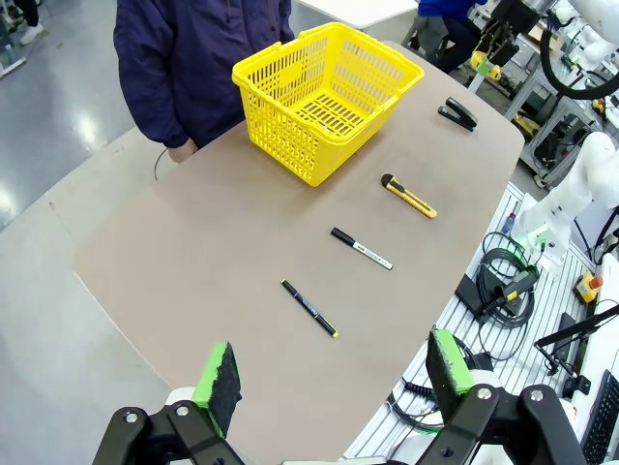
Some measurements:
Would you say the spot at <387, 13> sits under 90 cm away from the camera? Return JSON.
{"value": false}

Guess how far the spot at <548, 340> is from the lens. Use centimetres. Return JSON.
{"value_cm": 67.4}

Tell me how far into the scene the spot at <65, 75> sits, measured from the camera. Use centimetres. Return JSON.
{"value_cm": 196.6}

